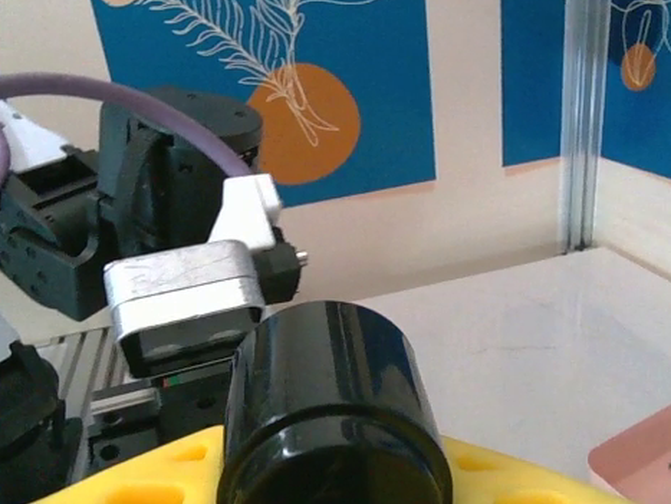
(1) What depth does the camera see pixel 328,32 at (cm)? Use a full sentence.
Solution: The camera is separated from pixel 328,32 by 72.7cm.
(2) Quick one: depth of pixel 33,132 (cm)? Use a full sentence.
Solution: The range from the camera to pixel 33,132 is 31.5cm.
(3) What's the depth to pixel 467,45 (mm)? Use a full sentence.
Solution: Along the camera's viewing axis, pixel 467,45 is 778mm out.
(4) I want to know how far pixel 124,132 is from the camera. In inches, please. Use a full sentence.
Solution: The range from the camera to pixel 124,132 is 9.3in.
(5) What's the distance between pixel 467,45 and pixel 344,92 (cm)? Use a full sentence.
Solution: The direct distance between pixel 467,45 and pixel 344,92 works out to 18.6cm.
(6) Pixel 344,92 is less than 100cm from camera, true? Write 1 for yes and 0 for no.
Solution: 1
